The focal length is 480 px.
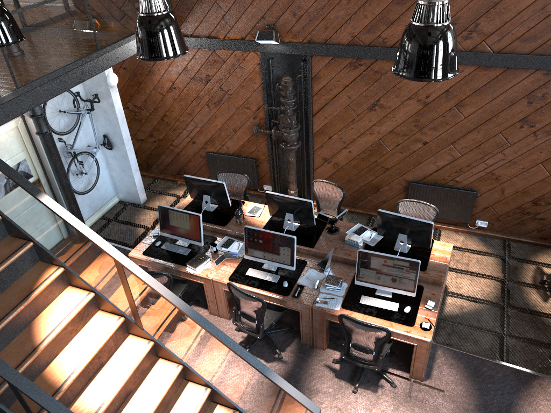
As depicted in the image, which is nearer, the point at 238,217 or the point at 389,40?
the point at 389,40

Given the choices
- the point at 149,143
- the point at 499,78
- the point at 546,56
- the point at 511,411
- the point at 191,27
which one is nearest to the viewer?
the point at 511,411

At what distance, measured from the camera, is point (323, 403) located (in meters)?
5.41

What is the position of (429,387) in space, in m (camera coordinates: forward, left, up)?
(5.47, -1.76, -2.08)

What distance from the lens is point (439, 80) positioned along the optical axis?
3128 mm

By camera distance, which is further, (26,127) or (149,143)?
(149,143)

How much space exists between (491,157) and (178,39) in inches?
197

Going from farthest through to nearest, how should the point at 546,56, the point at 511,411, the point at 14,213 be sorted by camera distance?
the point at 546,56, the point at 511,411, the point at 14,213

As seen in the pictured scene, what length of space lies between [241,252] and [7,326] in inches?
127

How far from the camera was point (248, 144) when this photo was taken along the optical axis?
846 centimetres

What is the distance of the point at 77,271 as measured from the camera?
13.7ft

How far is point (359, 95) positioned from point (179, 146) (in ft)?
12.1

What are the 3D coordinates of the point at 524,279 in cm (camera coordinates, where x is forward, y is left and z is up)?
(680, -355, -104)

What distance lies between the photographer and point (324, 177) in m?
8.23

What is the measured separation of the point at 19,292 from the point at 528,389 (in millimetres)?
5365

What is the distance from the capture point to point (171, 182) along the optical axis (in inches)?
378

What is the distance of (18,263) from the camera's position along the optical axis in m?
4.08

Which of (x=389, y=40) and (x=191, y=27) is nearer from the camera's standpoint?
(x=389, y=40)

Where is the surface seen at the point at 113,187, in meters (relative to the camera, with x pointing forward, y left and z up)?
(9.01, 3.05, 0.36)

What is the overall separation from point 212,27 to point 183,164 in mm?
2850

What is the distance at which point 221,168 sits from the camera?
8.89 m

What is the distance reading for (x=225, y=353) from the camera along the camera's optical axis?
3998 mm

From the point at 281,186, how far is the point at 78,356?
17.9ft
